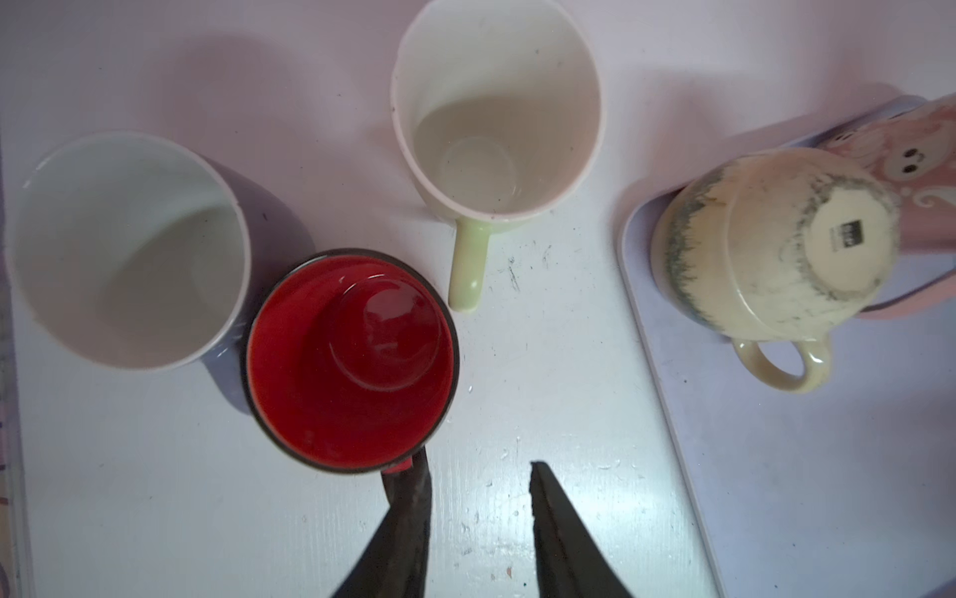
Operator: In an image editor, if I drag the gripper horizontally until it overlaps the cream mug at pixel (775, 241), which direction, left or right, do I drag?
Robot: right
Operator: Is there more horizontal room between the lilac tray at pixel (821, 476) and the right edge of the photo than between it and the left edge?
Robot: no
